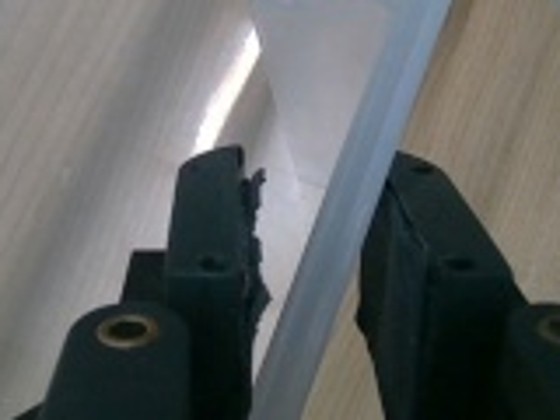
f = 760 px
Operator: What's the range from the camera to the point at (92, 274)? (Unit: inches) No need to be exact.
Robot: 7
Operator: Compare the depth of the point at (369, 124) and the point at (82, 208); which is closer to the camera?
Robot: point at (369, 124)
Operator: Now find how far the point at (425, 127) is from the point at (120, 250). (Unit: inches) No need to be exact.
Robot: 3
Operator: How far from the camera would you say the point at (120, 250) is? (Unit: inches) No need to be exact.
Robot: 7
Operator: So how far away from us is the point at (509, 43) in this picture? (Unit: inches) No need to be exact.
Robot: 7
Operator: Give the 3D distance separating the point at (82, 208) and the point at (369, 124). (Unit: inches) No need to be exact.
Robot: 4
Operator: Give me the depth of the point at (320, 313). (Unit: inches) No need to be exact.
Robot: 3
